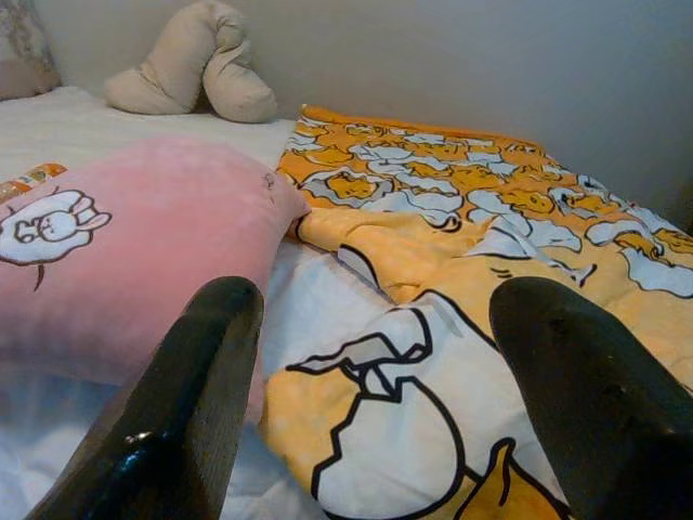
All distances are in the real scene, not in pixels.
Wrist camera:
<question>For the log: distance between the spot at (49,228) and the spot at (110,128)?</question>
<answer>Approximately 32.3 inches</answer>
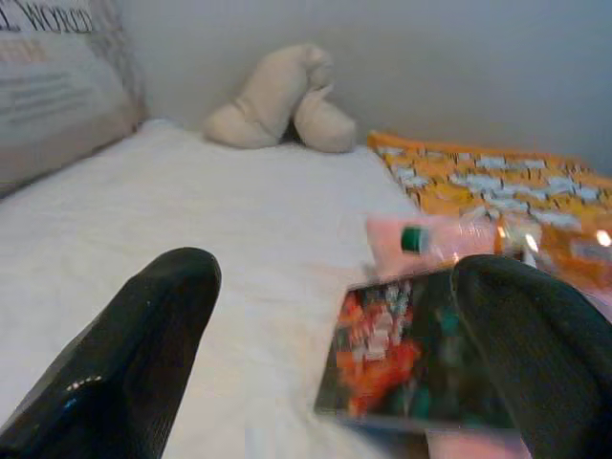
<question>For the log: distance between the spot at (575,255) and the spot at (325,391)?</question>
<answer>Approximately 9.4 inches</answer>
